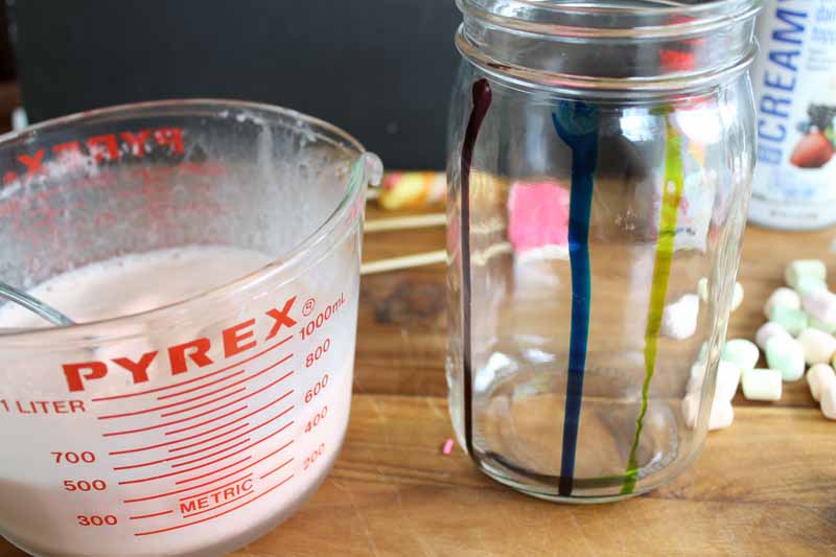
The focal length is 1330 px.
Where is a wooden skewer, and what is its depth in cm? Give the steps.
Position in the image: (403, 262)
Edge pixels: (360, 270), (446, 255)
Size in pixels = √((446 - 360)² + (270 - 255)²) = 87 px
Physical size ≈ 3.4 cm
Depth = focal length × physical size / size in pixels = 1330 × 3.4 / 87 = 52.0 cm
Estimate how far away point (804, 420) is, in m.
0.430
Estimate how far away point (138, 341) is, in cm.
33.7
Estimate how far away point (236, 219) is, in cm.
47.2
